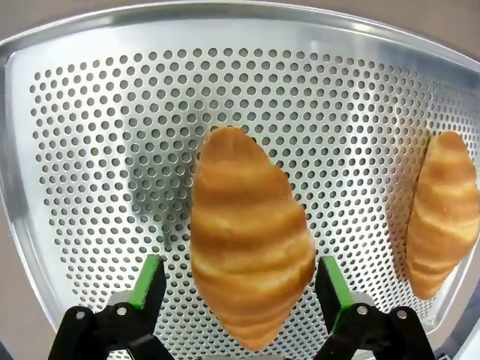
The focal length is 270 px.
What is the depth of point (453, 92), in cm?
15.9
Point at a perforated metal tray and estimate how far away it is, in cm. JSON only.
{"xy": [98, 150], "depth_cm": 13.6}
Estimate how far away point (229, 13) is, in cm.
12.3
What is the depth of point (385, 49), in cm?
14.2
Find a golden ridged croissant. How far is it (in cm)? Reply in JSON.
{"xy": [247, 256], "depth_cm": 12.1}
